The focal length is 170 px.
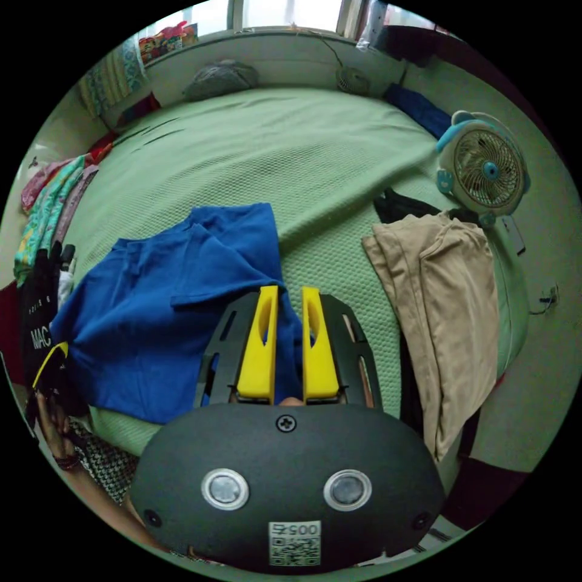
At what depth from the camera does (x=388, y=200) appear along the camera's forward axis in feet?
0.785

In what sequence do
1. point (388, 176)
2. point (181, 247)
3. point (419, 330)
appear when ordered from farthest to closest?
1. point (388, 176)
2. point (181, 247)
3. point (419, 330)

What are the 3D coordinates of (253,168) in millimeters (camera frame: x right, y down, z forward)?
(-78, -245, 271)

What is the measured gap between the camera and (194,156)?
0.285m

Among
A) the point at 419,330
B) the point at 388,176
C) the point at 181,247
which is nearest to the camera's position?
the point at 419,330

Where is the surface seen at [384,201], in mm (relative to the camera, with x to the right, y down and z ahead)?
(157, -162, 242)

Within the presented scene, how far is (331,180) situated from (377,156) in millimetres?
191

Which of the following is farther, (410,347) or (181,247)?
(181,247)

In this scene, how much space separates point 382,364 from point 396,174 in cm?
37.1

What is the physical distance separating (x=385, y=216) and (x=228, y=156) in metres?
0.346

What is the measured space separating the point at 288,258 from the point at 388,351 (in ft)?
0.626

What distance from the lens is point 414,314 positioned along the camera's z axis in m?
0.189

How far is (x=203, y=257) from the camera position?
20.8 centimetres

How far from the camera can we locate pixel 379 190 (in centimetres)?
25.0

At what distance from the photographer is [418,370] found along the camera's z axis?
0.573 ft

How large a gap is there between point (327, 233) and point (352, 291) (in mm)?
92

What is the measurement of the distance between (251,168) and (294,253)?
0.693 ft

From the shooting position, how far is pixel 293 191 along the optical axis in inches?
10.45

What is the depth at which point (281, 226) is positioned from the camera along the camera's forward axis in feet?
0.794

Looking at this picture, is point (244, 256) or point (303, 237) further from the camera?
point (303, 237)

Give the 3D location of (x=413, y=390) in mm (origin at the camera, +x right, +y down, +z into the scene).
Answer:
(166, 131, 176)

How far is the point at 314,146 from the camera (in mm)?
298
